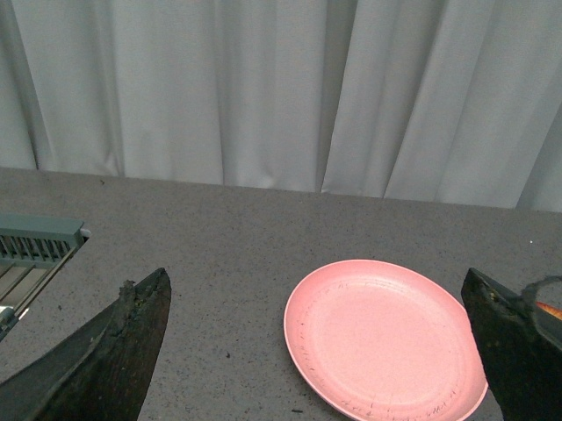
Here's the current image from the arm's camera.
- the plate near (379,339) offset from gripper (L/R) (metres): 0.107 to the right
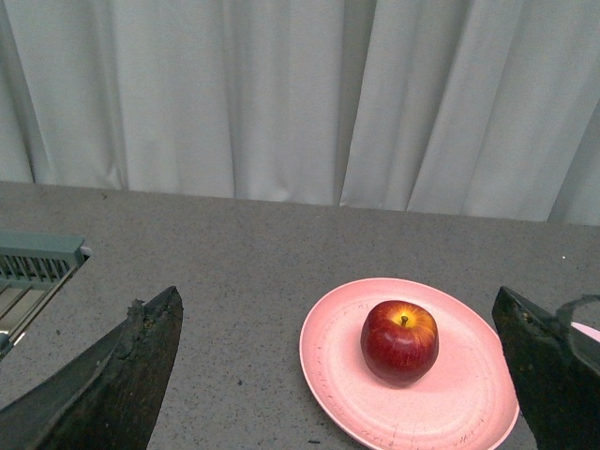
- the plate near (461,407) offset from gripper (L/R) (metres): 0.152 to the right
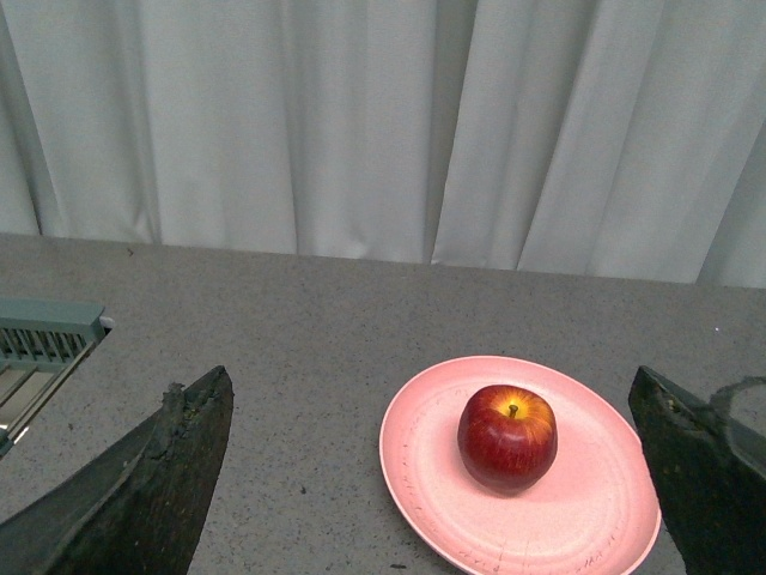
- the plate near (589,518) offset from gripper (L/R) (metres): 0.152 to the right
